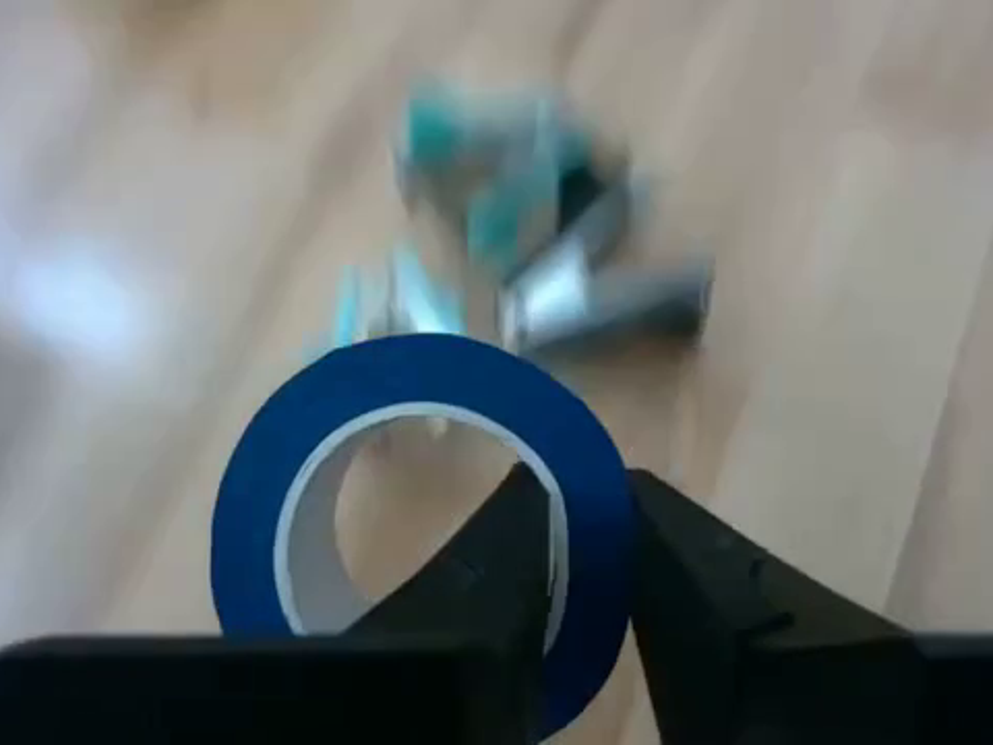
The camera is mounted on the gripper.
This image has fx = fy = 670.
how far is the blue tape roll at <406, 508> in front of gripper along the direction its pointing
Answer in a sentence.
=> For the fingertips to be even with the blue tape roll at <406, 508>, the arm must advance 9.1 cm.
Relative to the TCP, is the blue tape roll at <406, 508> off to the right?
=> No
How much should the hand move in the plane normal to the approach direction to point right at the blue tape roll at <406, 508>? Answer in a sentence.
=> The alignment correction needed for the blue tape roll at <406, 508> in gripper coordinates is 4.8 cm to the left and 5.7 cm down.
